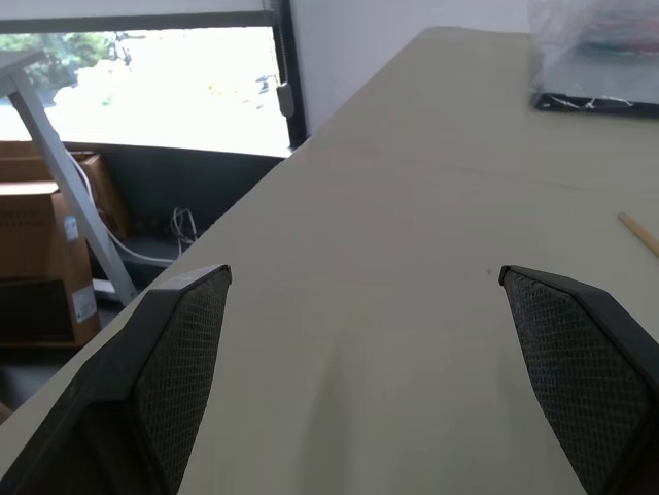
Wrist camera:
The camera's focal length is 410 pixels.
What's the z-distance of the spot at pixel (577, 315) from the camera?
around 7 centimeters
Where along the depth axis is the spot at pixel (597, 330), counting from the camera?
around 7 centimeters
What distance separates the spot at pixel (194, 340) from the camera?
around 8 centimeters
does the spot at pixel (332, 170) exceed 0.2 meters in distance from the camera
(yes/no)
yes
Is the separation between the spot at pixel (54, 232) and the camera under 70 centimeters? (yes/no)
no
